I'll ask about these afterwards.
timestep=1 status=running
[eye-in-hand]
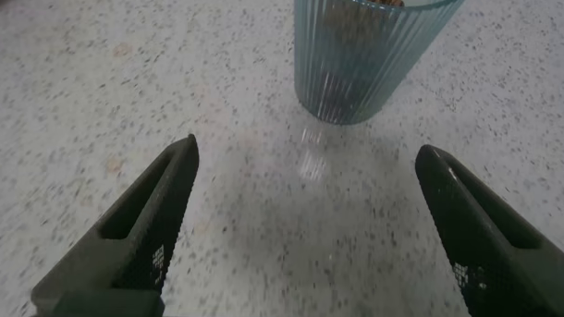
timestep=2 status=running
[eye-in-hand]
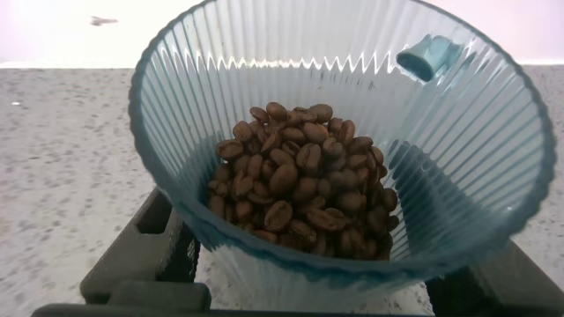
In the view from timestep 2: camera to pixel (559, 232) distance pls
7.3 inches
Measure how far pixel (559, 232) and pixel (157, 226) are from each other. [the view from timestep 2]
9.6 inches
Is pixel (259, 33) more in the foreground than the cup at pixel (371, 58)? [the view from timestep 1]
no
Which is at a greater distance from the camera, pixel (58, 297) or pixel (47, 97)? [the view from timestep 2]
pixel (47, 97)
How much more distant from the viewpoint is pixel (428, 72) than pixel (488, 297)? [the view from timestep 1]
6.6 inches
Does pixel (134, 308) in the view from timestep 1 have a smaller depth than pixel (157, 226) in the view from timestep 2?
yes
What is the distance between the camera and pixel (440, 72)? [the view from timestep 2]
4.4 inches
